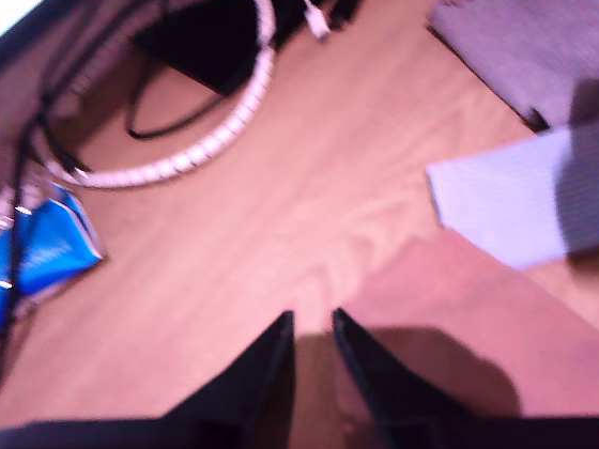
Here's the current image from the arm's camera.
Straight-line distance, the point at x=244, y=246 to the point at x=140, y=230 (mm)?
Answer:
The point at x=244, y=246 and the point at x=140, y=230 sit about 86 mm from each other.
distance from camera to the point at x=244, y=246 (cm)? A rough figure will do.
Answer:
In camera coordinates, the point at x=244, y=246 has a depth of 30 cm.
